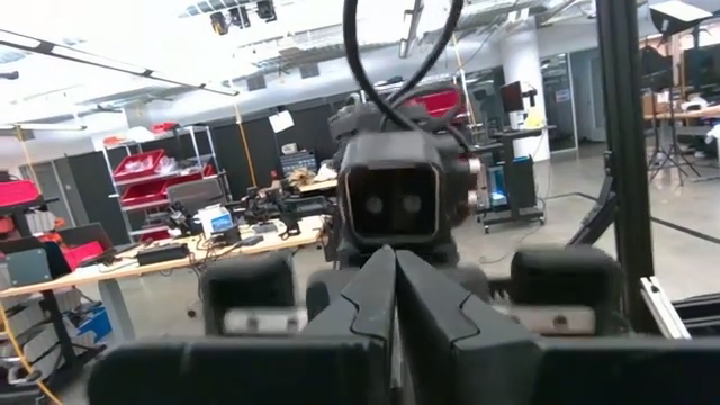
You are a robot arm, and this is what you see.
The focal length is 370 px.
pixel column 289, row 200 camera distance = 2037 millimeters.
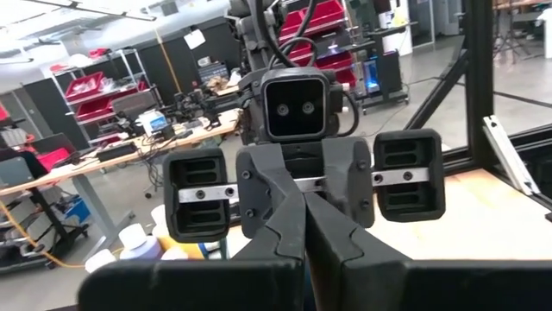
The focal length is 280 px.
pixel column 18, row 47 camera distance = 4114 millimeters.
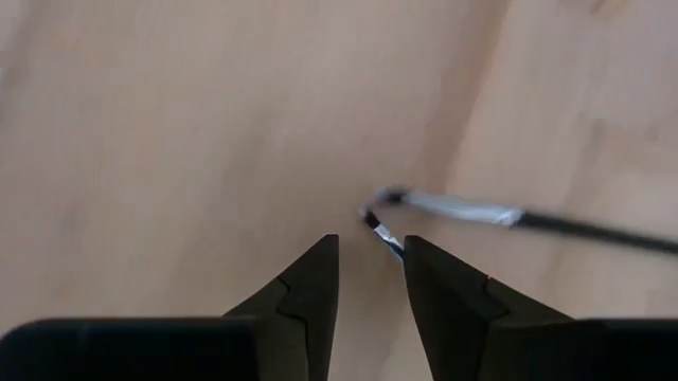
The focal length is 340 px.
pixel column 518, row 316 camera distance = 57 millimeters.
